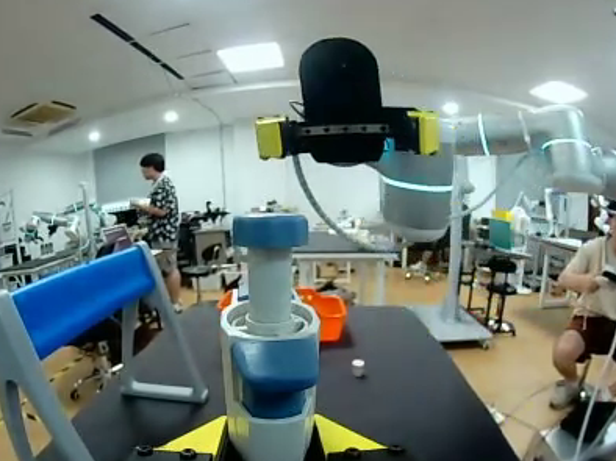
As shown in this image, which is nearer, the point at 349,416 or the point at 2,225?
the point at 349,416

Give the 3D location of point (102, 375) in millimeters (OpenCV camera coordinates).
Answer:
(-1258, 853, 1604)

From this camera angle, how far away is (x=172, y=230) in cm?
291.2

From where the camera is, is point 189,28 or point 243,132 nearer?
point 189,28

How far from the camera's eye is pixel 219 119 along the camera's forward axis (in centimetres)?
518.4

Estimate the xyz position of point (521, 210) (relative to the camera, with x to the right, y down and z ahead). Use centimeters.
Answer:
(286.6, -41.3, 381.1)

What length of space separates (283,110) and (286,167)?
98.1 cm

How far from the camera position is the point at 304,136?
10.09 inches

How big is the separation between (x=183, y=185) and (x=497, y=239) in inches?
197.97

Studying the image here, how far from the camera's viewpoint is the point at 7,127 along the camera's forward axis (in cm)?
289.1

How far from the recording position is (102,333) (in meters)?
1.473

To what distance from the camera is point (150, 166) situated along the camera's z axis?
9.420ft

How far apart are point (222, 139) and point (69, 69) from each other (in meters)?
3.361

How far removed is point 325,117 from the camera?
0.261 meters

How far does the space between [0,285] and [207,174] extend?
388.1 centimetres

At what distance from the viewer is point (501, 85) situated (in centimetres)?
347.4

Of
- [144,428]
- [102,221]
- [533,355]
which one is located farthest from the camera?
[102,221]
